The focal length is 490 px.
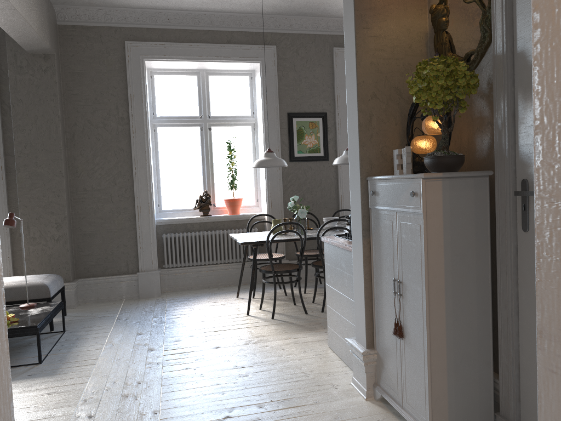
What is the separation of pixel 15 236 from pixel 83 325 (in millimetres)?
1540

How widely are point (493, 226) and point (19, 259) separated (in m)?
5.09

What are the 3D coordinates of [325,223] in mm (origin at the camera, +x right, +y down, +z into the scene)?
(226, 128, 4634)

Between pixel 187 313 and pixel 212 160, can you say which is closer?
pixel 187 313

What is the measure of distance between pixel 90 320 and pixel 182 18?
3.52 meters

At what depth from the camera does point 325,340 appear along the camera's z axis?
12.9ft

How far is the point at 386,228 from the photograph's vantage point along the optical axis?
2.58 metres

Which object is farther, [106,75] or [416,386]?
[106,75]

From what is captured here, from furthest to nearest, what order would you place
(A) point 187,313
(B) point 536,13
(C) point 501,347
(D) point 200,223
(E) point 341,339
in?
(D) point 200,223, (A) point 187,313, (E) point 341,339, (C) point 501,347, (B) point 536,13

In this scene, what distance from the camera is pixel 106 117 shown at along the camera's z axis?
555 centimetres

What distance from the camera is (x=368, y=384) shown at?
2.83 meters

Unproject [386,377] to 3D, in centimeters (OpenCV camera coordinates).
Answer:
(47, 92, 269)

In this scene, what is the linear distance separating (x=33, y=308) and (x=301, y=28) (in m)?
4.32

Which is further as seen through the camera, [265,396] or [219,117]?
[219,117]

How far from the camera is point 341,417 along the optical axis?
8.59ft

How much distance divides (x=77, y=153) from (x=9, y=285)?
5.61ft

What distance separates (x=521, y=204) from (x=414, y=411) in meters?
1.12

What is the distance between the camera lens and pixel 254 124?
6388 mm

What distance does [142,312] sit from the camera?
16.5ft

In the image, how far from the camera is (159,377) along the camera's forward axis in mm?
3280

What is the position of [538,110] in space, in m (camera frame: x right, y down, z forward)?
(0.45, -0.19, 0.92)

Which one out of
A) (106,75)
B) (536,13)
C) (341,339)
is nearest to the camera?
(536,13)

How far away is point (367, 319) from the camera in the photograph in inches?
111
